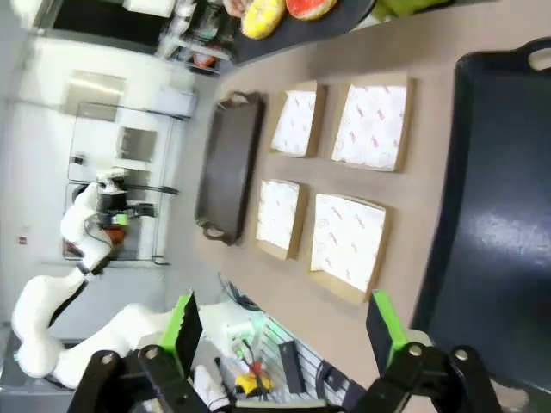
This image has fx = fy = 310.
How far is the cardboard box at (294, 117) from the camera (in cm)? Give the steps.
Actual size ≈ 15.2 cm
Edges: (288, 156), (300, 83)
Size in pixels = √((300 − 288)² + (156 − 83)²) = 74 px
Depth = focal length × actual size / size in pixels = 310 × 15.2 / 74 = 63.7 cm
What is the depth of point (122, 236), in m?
3.871
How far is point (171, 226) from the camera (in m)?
4.094
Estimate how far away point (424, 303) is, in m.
0.346
